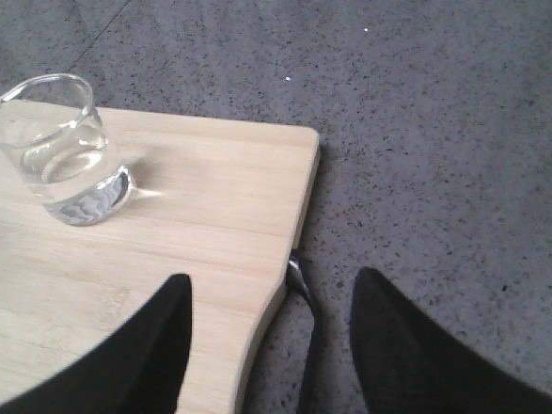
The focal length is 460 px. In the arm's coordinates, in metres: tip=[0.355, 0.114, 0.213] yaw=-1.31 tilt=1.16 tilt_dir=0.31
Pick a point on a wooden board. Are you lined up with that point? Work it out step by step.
Wooden board: pixel (215, 211)
Spot straight below the gripper: (306, 409)
Gap right in the image ≈ -0.038 m
Gap up in the image ≈ 0.092 m
Image right, in the arm's axes = (cos(yaw), sin(yaw)) = (cos(-1.31), sin(-1.31)) = (0.258, -0.966)
Image up, in the arm's axes = (-sin(yaw), cos(yaw)) = (0.966, 0.258)
Move = gap right * image right + gap up * image up = -0.038 * (0.258, -0.966) + 0.092 * (0.966, 0.258) = (0.079, 0.060) m
New position = tip + move = (0.355, 0.114) + (0.079, 0.060) = (0.434, 0.174) m
Length of the move = sqrt(0.079^2 + 0.060^2) = 0.099 m
Lined up (within 0.02 m)? 0.099 >= 0.02, so no
